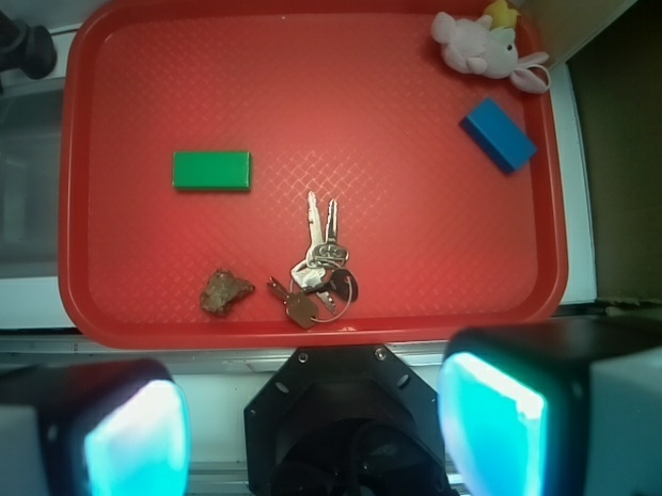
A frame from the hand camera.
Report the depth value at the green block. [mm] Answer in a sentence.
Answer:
That's 273 mm.
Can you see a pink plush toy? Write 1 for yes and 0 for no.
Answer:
1
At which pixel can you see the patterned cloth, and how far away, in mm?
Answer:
I can't answer that: there isn't a patterned cloth in the photo.
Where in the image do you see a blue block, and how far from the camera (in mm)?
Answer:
x=500, y=134, 291 mm
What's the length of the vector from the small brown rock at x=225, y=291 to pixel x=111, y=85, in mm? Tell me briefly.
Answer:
Looks like 210 mm.
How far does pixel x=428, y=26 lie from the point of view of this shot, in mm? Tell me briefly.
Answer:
Close to 306 mm.
